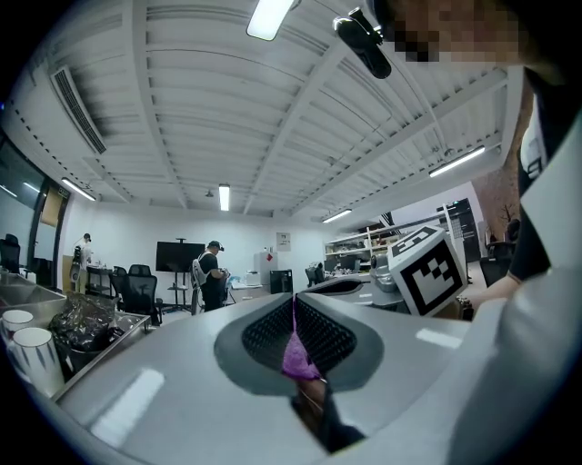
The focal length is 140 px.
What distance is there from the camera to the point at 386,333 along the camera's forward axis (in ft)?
0.156

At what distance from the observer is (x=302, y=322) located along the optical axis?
0.298 ft

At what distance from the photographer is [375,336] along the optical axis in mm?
48

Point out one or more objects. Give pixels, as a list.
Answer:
- person [213, 272]

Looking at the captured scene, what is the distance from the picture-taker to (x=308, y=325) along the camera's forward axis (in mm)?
85

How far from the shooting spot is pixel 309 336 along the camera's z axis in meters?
0.083

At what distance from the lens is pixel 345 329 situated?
5.9cm

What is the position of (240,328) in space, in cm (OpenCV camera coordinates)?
(-2.5, 4.9, 5.7)

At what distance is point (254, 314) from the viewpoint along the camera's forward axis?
69 mm

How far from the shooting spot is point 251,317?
6.6 centimetres
